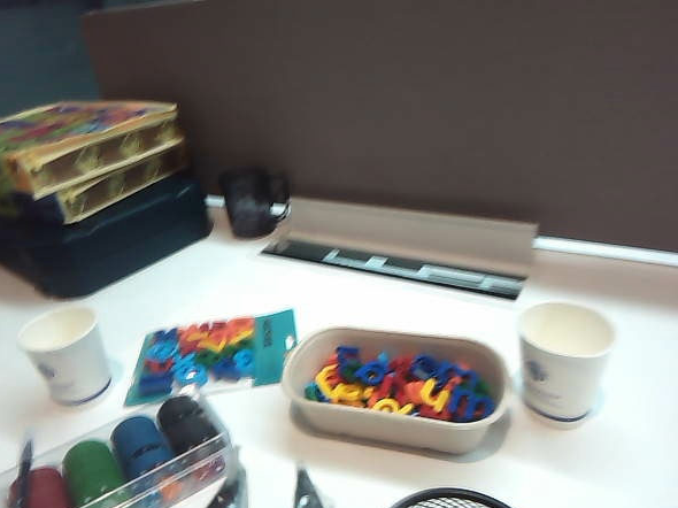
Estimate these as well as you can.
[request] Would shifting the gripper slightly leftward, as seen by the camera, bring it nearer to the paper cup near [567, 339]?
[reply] No.
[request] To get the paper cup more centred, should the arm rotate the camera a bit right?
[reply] Yes.
